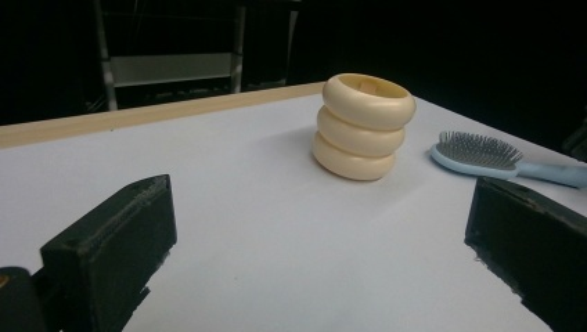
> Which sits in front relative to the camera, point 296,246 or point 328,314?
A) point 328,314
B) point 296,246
A) point 328,314
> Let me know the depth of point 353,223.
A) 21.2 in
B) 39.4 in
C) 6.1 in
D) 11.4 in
D) 11.4 in
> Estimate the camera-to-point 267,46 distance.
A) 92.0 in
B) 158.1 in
A) 92.0 in
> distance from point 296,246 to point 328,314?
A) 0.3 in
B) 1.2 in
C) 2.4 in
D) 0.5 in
C) 2.4 in
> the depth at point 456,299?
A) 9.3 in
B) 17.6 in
A) 9.3 in
